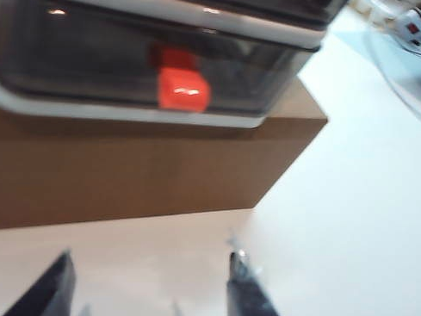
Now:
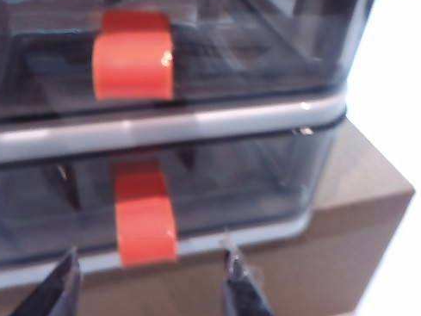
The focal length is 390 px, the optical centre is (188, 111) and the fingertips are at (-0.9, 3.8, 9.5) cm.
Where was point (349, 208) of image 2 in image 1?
[288, 121]
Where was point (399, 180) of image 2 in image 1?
[320, 112]
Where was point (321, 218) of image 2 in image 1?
[268, 123]
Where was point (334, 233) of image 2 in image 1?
[272, 137]
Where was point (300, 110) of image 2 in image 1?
[303, 33]
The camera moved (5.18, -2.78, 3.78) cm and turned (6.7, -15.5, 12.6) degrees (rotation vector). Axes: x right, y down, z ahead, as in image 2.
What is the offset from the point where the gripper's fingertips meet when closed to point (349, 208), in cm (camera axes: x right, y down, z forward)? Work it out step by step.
Same point in image 1: (288, 121)
Lens distortion: small
With the camera's turn undone = (288, 121) rotated by (-6.7, 15.5, -12.6) degrees = (418, 133)
Shift in y = 133 - 208 = -75 px
Pixels from centre = 133 - 111 = 22 px
Depth = (focal length * move down - pixels from centre * move ahead) / shift = (390 * (-2.78) - 22 * 3.78) / (-75) = (-1084.2 - 83.16) / (-75) = -1167.36 / (-75) = 15.6 cm
Right of the camera = (x - centre x) * depth / focal length = (349 - 188) * 15.6 / 390 = 6.4 cm
Down from the camera = (y - centre y) * depth / focal length = (208 - 111) * 15.6 / 390 = 3.9 cm
From the fingertips = (right, down, depth) - fingertips = (6.4, 3.9, 15.6) - (-0.9, 3.8, 9.5) = (7.3, 0.1, 6.1) cm
Between the fingers? no
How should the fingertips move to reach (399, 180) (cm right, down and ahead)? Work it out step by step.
Same point in image 1: (320, 112)
Lens distortion: small
With the camera's turn undone = (320, 112) rotated by (-6.7, 15.5, -12.6) degrees = (455, 115)
Shift in y = 115 - 180 = -65 px
Pixels from centre = 115 - 111 = 4 px
Depth = (focal length * move down - pixels from centre * move ahead) / shift = (390 * (-2.78) - 4 * 3.78) / (-65) = (-1084.2 - 15.12) / (-65) = -1099.32 / (-65) = 16.9 cm
Right of the camera = (x - centre x) * depth / focal length = (399 - 188) * 16.9 / 390 = 9.1 cm
Down from the camera = (y - centre y) * depth / focal length = (180 - 111) * 16.9 / 390 = 3.0 cm
From the fingertips = (right, down, depth) - fingertips = (9.1, 3.0, 16.9) - (-0.9, 3.8, 9.5) = (10.0, -0.8, 7.4) cm
Between the fingers? no
